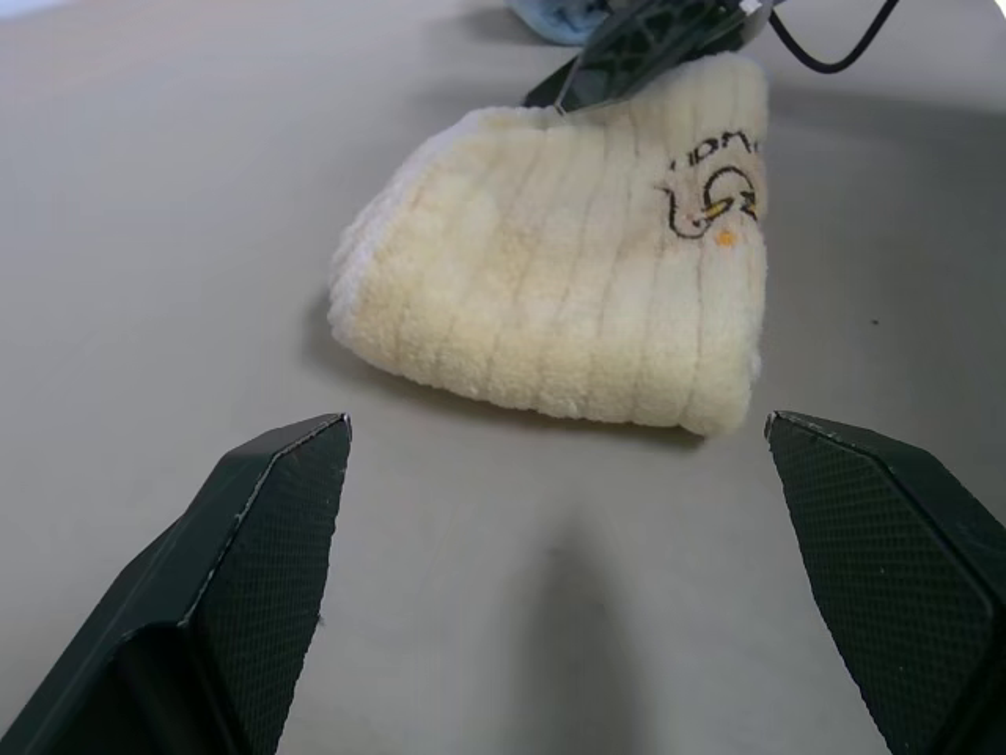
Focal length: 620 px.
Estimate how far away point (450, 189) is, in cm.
19.0
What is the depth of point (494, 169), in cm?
20.4
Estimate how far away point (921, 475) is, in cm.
7.2
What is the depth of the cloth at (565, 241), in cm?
18.4
